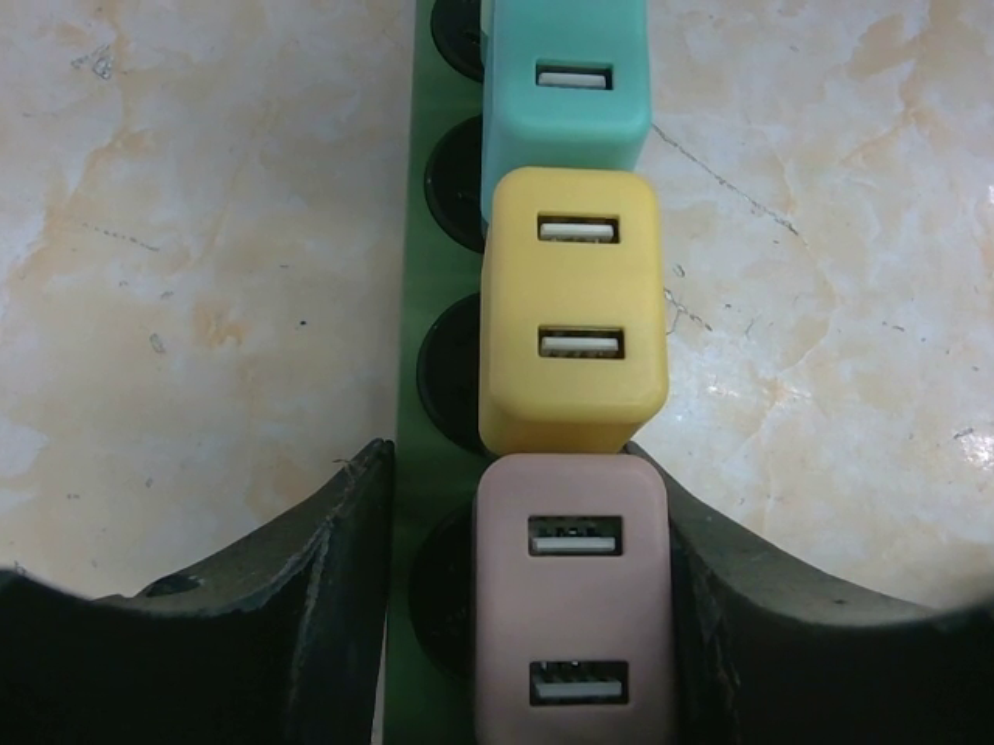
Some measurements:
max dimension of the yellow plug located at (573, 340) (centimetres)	4
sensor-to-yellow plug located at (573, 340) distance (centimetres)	9
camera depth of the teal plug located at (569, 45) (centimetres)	10
